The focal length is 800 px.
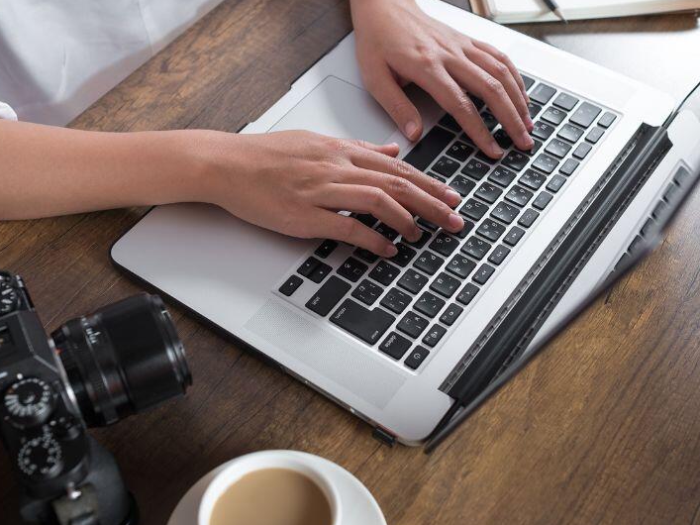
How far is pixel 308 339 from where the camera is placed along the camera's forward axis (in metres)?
0.60

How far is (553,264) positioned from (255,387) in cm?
25

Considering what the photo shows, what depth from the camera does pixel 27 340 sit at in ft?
1.51

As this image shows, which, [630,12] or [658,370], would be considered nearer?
[658,370]

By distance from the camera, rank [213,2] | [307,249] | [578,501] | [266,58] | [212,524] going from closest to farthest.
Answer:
[212,524], [578,501], [307,249], [266,58], [213,2]

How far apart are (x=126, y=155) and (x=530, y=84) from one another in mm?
384

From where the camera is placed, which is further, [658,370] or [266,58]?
[266,58]

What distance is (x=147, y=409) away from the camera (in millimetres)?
513

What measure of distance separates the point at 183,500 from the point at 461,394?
0.21m

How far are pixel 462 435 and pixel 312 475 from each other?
0.15 meters

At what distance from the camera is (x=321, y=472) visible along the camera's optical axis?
0.46m

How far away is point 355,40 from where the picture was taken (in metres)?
0.79

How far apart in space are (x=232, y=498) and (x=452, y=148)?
397 mm

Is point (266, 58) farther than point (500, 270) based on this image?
Yes

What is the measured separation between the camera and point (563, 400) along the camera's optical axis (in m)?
0.59

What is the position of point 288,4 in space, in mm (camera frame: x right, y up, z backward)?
(-64, 266, -821)

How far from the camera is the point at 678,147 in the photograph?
55 cm

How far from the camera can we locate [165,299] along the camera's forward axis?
0.62 metres

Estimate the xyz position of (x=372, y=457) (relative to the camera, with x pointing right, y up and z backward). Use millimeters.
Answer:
(16, -136, -559)

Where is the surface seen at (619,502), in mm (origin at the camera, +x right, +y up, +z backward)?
(183, -163, -553)

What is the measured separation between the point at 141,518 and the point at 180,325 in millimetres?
152

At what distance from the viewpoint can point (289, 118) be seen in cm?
74

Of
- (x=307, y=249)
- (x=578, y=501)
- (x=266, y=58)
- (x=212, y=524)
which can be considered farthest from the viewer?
(x=266, y=58)
